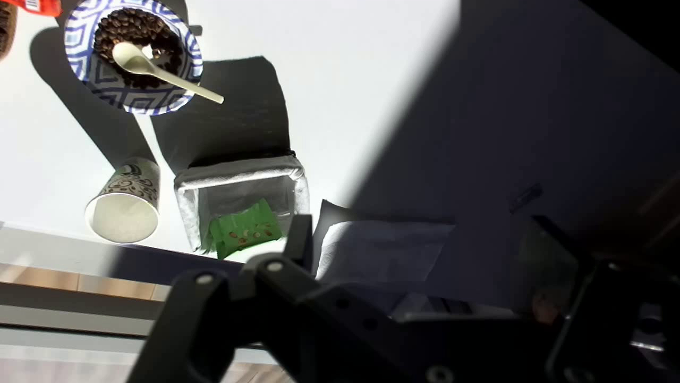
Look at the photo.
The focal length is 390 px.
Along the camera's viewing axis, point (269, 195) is 0.66 metres out.
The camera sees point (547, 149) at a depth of 0.74 metres.
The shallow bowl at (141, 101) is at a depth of 0.50 metres.
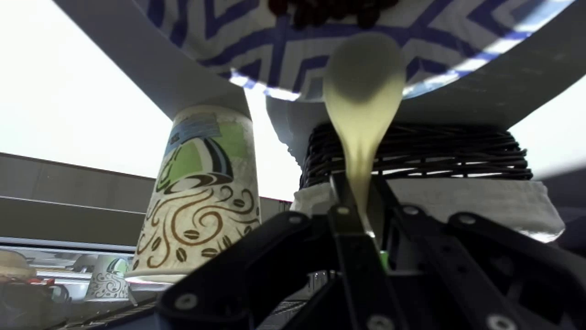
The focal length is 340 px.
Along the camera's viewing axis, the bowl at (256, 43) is 0.14 metres out.
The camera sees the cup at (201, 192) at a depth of 0.20 metres.
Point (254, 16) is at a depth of 0.13 metres.
